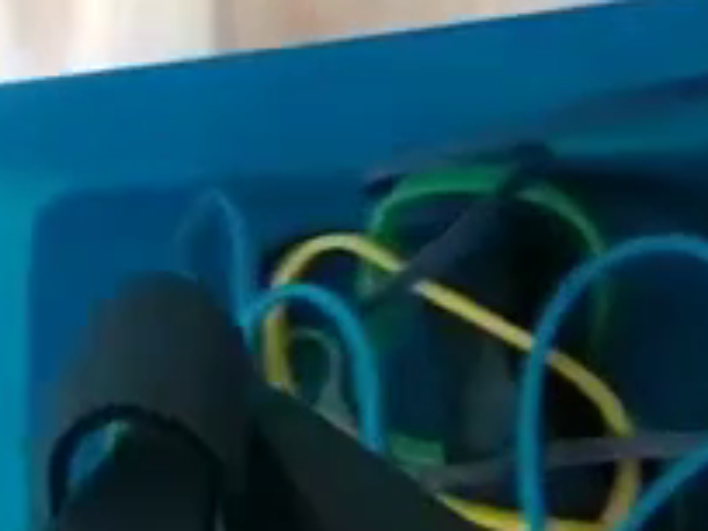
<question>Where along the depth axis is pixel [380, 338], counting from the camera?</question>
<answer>It's roughly 18.9 centimeters from the lens.</answer>
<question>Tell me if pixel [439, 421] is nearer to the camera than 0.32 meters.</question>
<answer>Yes.</answer>
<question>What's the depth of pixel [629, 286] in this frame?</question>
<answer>The camera is 18.1 centimeters from pixel [629, 286].</answer>
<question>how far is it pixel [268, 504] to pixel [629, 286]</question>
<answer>Roughly 10.4 centimeters.</answer>
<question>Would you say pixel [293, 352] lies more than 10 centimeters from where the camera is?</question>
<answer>Yes.</answer>
